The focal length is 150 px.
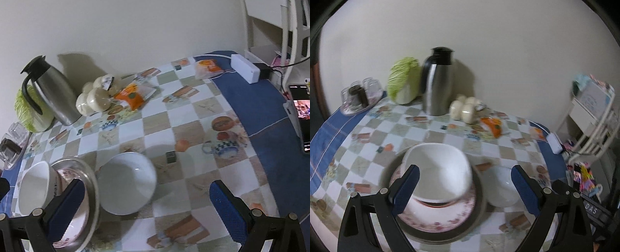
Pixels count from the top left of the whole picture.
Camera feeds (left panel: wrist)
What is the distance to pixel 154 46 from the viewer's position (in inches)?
19.18

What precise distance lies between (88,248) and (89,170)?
0.17 metres

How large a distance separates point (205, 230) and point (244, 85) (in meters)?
0.38

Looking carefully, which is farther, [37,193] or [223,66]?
[223,66]

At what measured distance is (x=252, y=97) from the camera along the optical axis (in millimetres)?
331

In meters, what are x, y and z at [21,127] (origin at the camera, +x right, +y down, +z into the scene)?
(-0.682, -0.008, 0.542)

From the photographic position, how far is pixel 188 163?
279 millimetres

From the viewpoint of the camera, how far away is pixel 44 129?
51.7cm

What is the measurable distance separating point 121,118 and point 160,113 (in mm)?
113

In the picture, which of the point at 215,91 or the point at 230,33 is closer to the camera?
the point at 215,91

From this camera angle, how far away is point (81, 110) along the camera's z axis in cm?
44.4

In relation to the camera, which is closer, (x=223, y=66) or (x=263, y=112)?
(x=263, y=112)

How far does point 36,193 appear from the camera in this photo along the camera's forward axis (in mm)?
211

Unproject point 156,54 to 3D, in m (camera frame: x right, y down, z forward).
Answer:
(0.007, -0.263, 0.510)

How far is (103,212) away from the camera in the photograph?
0.26 m

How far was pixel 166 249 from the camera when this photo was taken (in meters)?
0.18

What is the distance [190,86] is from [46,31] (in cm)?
54.2

